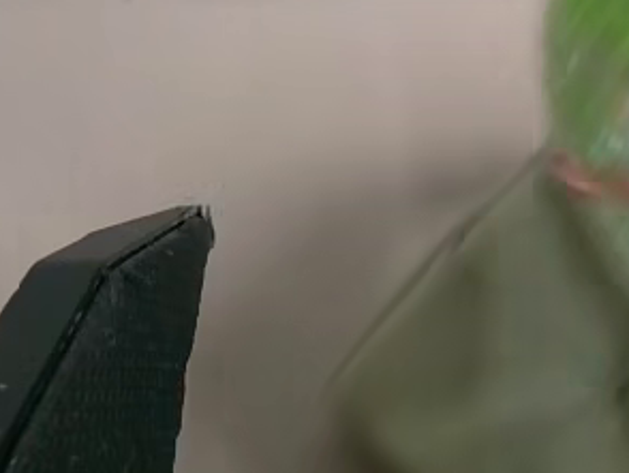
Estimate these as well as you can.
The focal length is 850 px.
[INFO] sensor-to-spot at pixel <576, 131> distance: 12 cm
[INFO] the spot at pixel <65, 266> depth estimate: 8 cm
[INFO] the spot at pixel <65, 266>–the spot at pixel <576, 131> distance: 7 cm
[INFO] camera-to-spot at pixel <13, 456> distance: 6 cm
